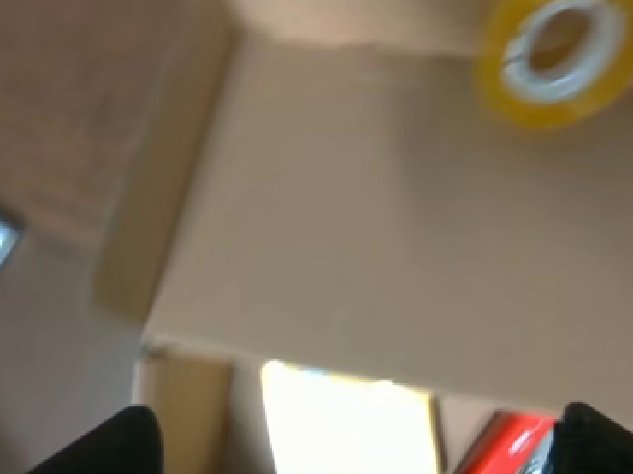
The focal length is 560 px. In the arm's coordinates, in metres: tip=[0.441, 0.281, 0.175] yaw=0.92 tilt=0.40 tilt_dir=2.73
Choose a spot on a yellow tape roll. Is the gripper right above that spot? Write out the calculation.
Yellow tape roll: pixel (568, 35)
Going straight down, the gripper lands at: (379, 344)
Gap right in the image: about 0.060 m
Gap up in the image: about 0.101 m
Image right, in the arm's axes = (cos(yaw), sin(yaw)) = (cos(0.92), sin(0.92)) = (0.606, 0.796)
Image up, in the arm's axes = (-sin(yaw), cos(yaw)) = (-0.796, 0.606)
Move = gap right * image right + gap up * image up = 0.060 * (0.606, 0.796) + 0.101 * (-0.796, 0.606) = (-0.044, 0.109) m
Goal = tip + move = (0.441, 0.281) + (-0.044, 0.109) = (0.397, 0.390) m
Distance to move = sqrt((-0.044)^2 + 0.109^2) = 0.118 m
Lined up (within 0.02 m)? 0.118 >= 0.02, so no
